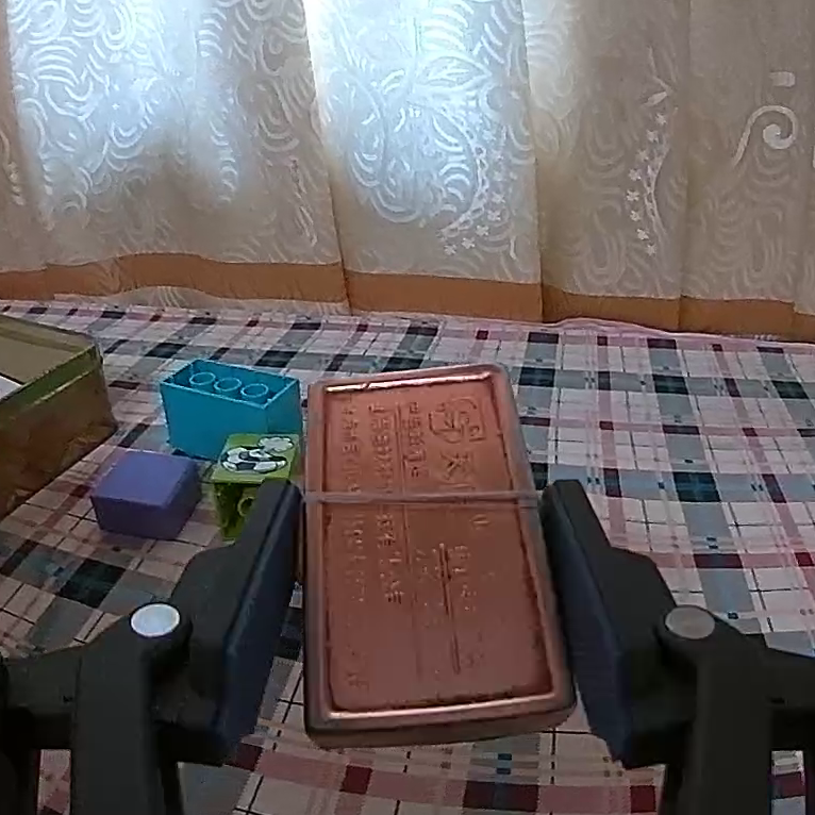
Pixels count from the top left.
To grasp the flat copper-coloured tin, the gripper must open about 1.6in.
In this photo, of the flat copper-coloured tin and the purple block, the more distant one is the purple block.
